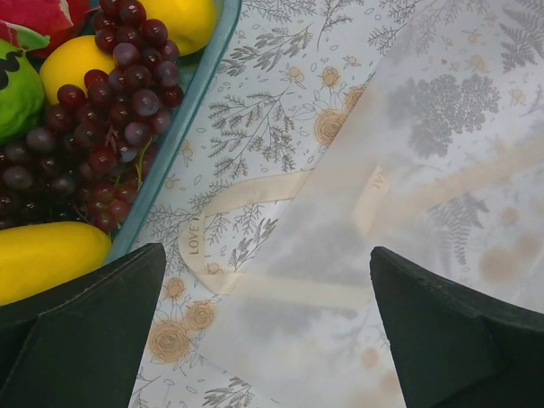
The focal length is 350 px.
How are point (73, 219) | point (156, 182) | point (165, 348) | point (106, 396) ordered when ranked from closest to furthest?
1. point (106, 396)
2. point (156, 182)
3. point (73, 219)
4. point (165, 348)

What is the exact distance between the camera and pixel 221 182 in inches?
14.33

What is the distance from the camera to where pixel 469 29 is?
0.386 metres

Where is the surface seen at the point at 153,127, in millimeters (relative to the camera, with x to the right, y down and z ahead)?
(-94, -61, 279)

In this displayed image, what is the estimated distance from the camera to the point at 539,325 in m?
0.068

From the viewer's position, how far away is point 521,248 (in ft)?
1.278

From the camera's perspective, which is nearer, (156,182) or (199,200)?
(156,182)

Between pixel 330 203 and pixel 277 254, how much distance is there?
0.253 feet

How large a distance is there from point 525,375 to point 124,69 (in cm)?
29.8

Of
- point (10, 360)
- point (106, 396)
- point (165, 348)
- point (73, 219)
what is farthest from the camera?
point (165, 348)

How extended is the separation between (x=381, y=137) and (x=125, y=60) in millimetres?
255

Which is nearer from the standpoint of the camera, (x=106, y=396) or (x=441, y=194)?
(x=106, y=396)

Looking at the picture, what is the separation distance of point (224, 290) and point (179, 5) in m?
0.265

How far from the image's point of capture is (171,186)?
14.16 inches

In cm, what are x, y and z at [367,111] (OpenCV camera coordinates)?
(10.0, -9.7, 37.0)

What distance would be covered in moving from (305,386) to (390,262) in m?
0.300

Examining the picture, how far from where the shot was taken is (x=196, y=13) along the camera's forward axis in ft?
0.981

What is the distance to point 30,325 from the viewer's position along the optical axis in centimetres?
6.6

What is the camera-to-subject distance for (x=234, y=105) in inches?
14.38

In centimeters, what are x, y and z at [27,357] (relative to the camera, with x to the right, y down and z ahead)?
(-4.7, 2.9, 6.5)

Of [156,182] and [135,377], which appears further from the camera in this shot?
[156,182]

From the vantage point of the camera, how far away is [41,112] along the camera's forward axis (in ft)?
0.927

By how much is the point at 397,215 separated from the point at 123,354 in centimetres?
32.6
